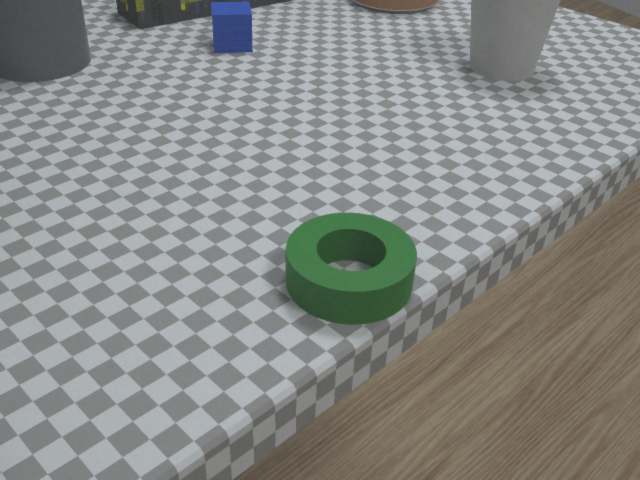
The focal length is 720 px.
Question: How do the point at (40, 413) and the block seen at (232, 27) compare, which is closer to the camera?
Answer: point at (40, 413)

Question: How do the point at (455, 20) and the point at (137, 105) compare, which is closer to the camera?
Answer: point at (137, 105)

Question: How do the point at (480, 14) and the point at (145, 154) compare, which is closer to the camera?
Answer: point at (145, 154)

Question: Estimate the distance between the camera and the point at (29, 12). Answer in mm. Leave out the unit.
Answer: 478

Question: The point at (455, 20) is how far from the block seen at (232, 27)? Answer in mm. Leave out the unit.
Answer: 210

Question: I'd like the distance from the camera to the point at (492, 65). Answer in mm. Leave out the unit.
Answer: 527

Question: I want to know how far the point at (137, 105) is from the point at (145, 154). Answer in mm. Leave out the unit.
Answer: 68

